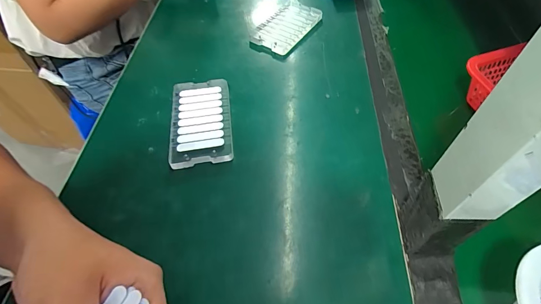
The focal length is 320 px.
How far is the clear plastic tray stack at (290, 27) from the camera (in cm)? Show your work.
Endpoints: (315, 7), (271, 52)
Actual size ≈ 10.0 cm
Apparent size = √((315 − 271)² + (52 − 7)²) = 63 px
Depth = focal length × actual size ÷ apparent size = 320 × 10.0 ÷ 63 = 50.8 cm
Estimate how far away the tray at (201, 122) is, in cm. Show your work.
Endpoints: (191, 82), (191, 167)
Actual size ≈ 10.3 cm
Apparent size = 167 − 82 = 85 px
Depth = focal length × actual size ÷ apparent size = 320 × 10.3 ÷ 85 = 38.8 cm
